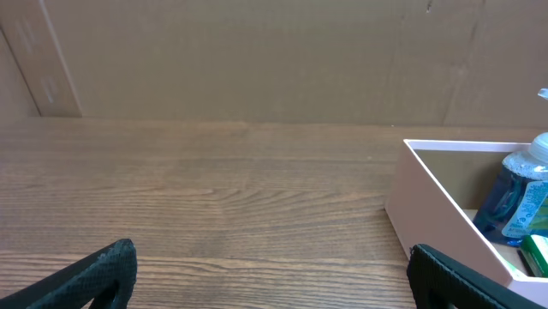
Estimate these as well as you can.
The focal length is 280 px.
sideways move needed to align with the bottle located at 510,218? 25.5cm right
please estimate depth for the bottle located at 510,218 29.8cm
